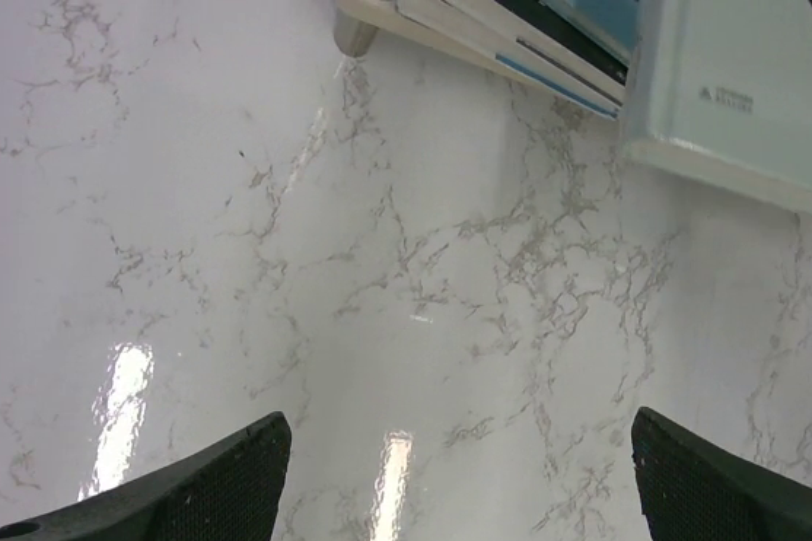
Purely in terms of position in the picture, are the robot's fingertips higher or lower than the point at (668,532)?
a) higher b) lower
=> a)
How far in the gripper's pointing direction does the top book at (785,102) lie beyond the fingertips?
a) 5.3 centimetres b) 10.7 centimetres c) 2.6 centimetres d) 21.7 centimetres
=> b)
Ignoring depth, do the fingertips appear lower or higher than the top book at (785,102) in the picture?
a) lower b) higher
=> a)
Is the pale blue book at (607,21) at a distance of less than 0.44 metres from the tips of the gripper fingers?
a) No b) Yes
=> b)
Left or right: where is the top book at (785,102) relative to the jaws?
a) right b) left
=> a)
